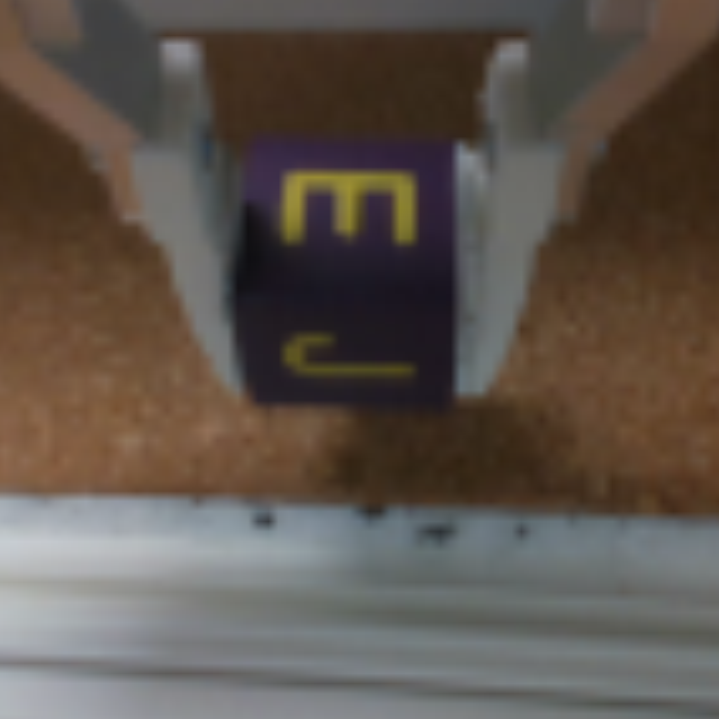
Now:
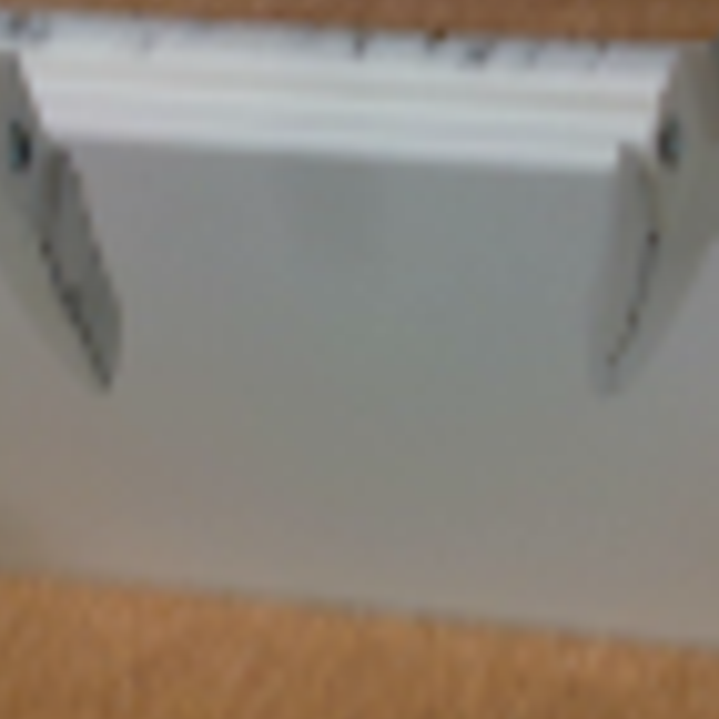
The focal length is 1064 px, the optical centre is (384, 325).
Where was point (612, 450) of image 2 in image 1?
out of view
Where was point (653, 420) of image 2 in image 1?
out of view
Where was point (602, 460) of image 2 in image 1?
out of view
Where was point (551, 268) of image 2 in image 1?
out of view
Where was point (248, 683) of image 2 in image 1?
out of view
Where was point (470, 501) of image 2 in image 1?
out of view
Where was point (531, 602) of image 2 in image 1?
out of view
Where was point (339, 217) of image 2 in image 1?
out of view
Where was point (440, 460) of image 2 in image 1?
out of view
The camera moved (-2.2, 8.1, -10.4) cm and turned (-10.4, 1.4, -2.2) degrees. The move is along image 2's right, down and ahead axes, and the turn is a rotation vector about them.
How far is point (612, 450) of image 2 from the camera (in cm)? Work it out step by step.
Same point in image 1: out of view, so can't triangulate
Estimated depth ≈ 36.1 cm
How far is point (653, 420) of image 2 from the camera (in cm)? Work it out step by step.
Same point in image 1: out of view, so can't triangulate
Estimated depth ≈ 34.7 cm
